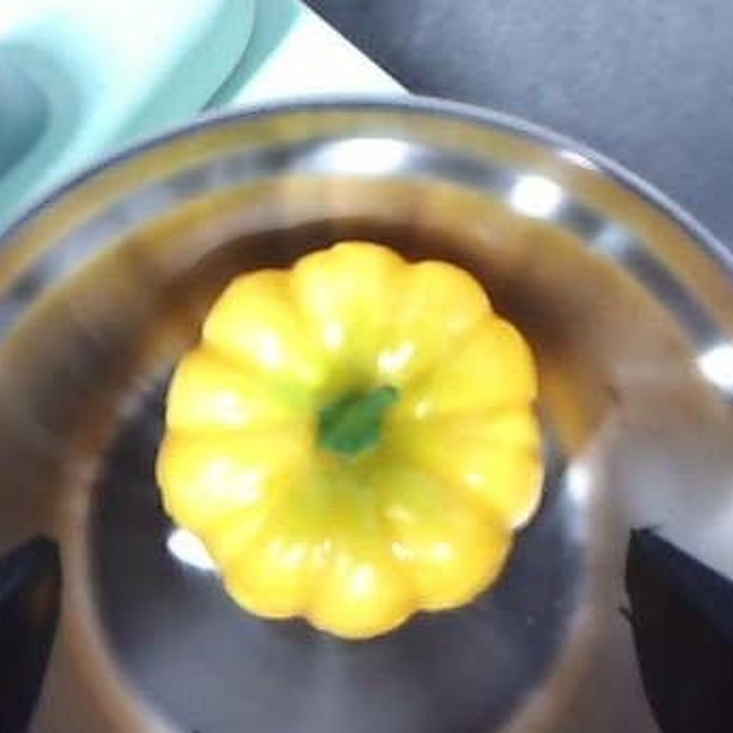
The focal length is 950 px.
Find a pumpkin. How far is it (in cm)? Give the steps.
Location: (350, 437)
Endpoints: (171, 390), (539, 487)
Apparent size = √((539 − 171)² + (487 − 390)²) = 381 px
Real size ≈ 7.3 cm
Depth = focal length × real size ÷ apparent size = 950 × 7.3 ÷ 381 = 18.2 cm
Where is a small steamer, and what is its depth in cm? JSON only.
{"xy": [706, 382], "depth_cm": 15.1}
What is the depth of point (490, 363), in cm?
18.0
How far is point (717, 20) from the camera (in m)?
0.296
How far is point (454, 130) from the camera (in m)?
0.149
